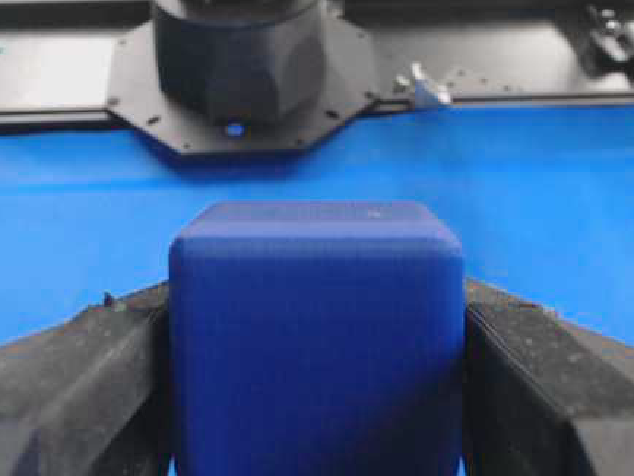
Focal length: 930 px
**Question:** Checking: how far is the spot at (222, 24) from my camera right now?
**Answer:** 60.2 centimetres.

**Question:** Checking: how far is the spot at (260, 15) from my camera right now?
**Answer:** 61.0 centimetres.

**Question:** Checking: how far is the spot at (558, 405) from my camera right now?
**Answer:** 10.0 centimetres.

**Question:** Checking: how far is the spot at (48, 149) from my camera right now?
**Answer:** 64.8 centimetres.

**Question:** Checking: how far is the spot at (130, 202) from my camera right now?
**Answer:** 61.8 centimetres.

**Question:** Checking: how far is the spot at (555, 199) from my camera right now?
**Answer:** 62.7 centimetres.

